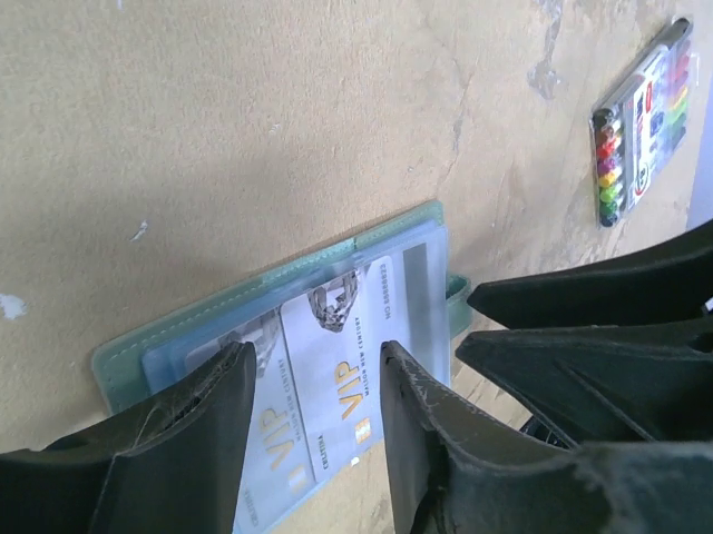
How far does the surface at (642, 268) lie from the point of view of this shot? Spell it out. eight inches
How far does the surface at (372, 361) lie from the point of view of this shot? Spell it out. eight inches
How far does the surface at (693, 193) lie from the point of view of this shot? Spell it out. twenty-two inches
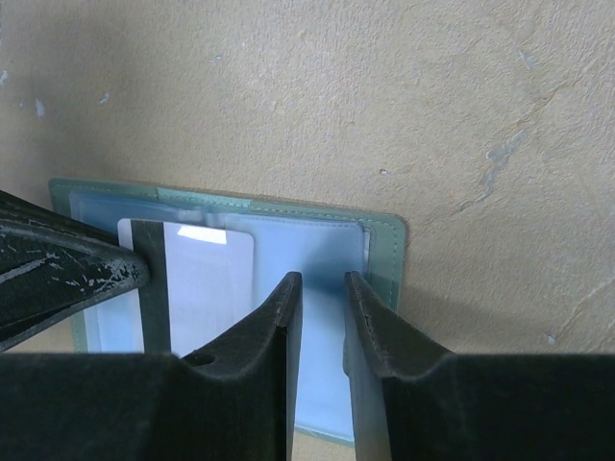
How far does the surface at (2, 237) lie from the point of view of this shot? Spell it out. six inches
How far does the surface at (115, 210) lie from the point of view of this shot? Spell it out. seven inches
How far does the surface at (481, 323) lie from the point of view of this shot? Spell it out. six inches
